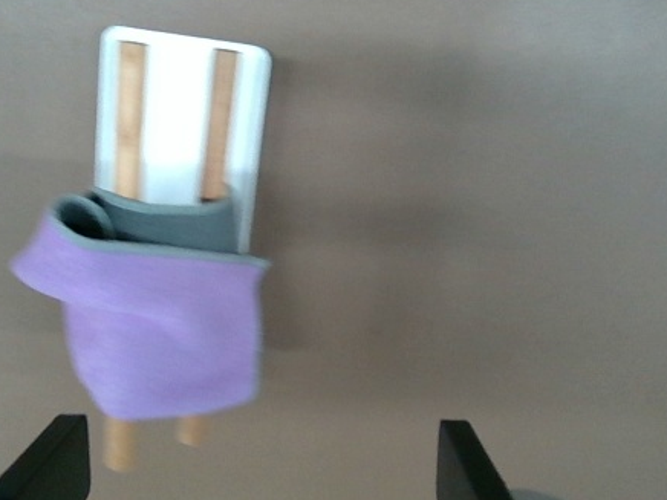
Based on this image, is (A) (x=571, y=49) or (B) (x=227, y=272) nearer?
(B) (x=227, y=272)

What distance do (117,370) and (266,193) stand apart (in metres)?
0.17

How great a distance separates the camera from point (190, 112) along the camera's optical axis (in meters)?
0.39

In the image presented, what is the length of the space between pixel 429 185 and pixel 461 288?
3.58 inches

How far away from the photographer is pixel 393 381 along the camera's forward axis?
1.646ft

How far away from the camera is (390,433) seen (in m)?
0.52

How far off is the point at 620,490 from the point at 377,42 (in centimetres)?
48.1

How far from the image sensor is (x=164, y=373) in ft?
1.05

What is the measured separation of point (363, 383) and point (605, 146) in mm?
264

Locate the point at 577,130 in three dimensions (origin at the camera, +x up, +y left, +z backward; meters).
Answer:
(0.088, -0.180, -0.443)

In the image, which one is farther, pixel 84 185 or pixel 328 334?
pixel 328 334

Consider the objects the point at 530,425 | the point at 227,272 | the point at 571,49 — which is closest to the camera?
the point at 227,272

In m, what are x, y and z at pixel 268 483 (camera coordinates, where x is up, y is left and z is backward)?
(-0.204, 0.057, -0.522)

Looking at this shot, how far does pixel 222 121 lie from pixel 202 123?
10.1cm

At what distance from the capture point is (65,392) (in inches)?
18.09

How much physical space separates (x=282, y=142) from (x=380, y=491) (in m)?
0.33

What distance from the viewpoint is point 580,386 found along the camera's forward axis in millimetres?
532

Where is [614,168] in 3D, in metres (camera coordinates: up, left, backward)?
(0.062, -0.213, -0.459)

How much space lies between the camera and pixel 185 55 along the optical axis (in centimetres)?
37.7

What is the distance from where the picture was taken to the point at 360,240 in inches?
17.72

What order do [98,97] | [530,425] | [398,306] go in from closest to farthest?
[98,97] < [398,306] < [530,425]

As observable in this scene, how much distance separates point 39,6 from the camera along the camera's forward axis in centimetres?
35.7

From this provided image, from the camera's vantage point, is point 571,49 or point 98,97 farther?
point 571,49
